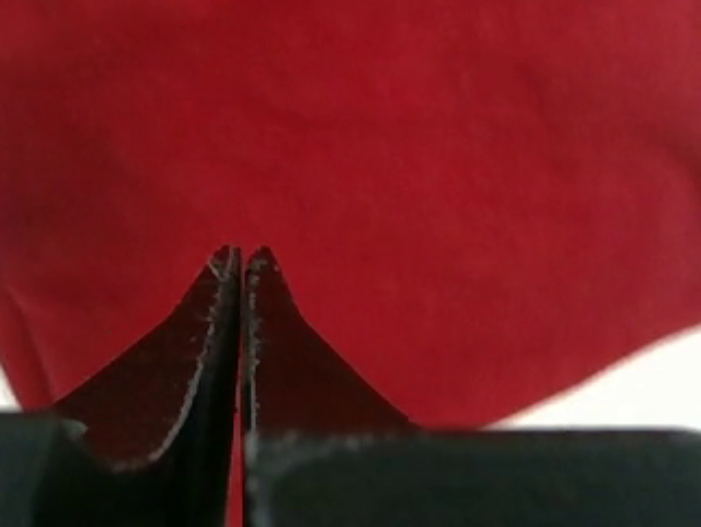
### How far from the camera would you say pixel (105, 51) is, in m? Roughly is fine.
Roughly 0.14 metres from the viewpoint.

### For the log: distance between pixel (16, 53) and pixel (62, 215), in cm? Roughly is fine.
approx 4 centimetres

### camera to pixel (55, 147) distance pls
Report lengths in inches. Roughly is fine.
Looks like 6 inches.

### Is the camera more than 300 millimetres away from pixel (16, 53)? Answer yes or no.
No

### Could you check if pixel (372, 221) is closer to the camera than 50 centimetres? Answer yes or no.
Yes

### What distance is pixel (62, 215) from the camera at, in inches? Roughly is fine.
7 inches from the camera.

